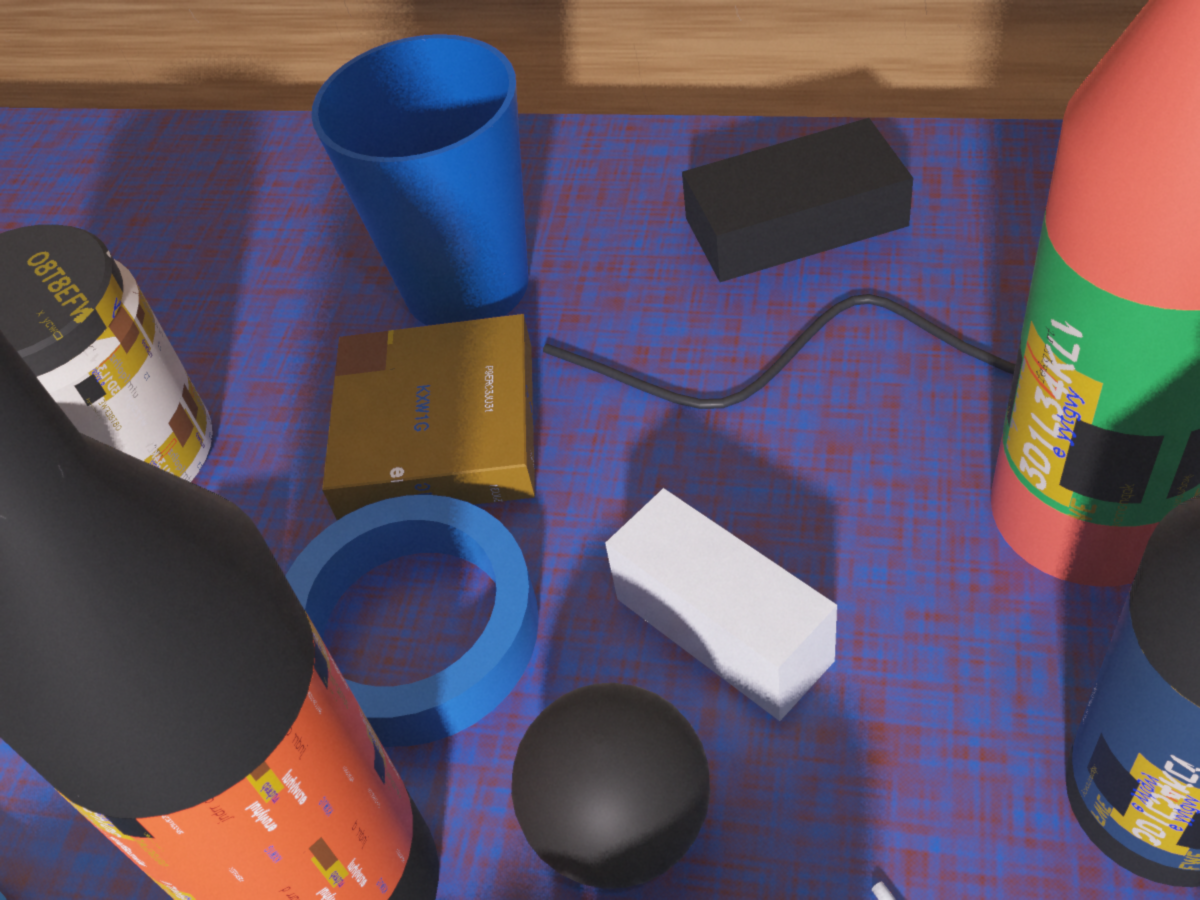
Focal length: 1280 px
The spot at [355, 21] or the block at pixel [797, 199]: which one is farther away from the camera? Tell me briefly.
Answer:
The spot at [355, 21] sits farther back.
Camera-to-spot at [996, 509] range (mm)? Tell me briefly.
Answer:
About 510 millimetres from the camera.
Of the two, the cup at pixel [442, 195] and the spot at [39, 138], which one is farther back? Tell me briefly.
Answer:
The spot at [39, 138] is the more distant one.
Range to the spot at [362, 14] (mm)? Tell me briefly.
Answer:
Approximately 777 millimetres.
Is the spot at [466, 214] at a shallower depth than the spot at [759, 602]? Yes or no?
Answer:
No
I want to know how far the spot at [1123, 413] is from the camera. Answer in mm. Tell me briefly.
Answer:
414 millimetres from the camera.
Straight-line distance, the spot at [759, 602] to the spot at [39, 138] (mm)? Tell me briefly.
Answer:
Roughly 556 millimetres.
